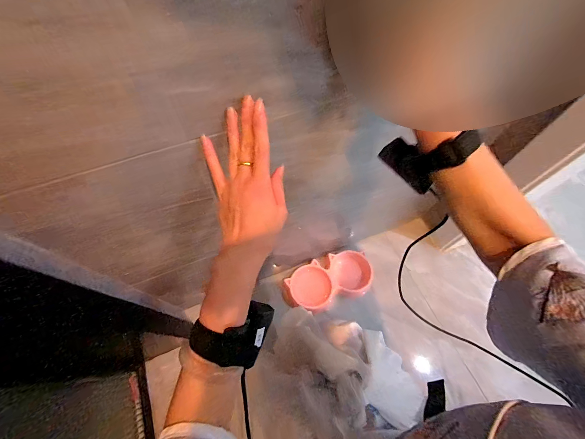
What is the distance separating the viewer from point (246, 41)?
22.1 centimetres

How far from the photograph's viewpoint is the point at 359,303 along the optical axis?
31.69 inches

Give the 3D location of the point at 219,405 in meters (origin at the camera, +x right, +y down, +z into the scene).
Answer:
(-0.068, 0.173, 0.246)

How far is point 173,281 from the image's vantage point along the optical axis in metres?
0.55

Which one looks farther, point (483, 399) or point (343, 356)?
point (483, 399)

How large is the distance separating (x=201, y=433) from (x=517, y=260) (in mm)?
319

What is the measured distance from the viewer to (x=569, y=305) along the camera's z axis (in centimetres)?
19.3

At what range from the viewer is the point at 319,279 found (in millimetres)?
789

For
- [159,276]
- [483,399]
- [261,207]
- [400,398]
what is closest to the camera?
[261,207]

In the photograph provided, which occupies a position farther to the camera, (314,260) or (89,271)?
(314,260)

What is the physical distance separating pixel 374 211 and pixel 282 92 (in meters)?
0.67

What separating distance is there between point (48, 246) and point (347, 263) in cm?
69.4

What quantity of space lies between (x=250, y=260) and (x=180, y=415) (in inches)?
5.81

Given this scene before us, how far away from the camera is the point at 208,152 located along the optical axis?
0.28 meters

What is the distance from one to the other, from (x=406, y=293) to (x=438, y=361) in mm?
195

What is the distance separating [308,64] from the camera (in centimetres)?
26.0

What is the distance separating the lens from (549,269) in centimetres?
21.5

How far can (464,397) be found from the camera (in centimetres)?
69.4

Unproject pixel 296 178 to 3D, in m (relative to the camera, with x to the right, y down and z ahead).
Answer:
(0.006, -0.067, 0.430)

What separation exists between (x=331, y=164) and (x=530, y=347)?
0.32 m

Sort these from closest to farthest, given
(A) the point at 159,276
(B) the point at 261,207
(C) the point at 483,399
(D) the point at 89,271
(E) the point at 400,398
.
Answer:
(B) the point at 261,207
(D) the point at 89,271
(E) the point at 400,398
(A) the point at 159,276
(C) the point at 483,399

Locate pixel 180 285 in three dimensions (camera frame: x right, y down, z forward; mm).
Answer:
(-238, 140, 564)

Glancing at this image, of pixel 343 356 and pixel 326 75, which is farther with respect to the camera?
pixel 343 356
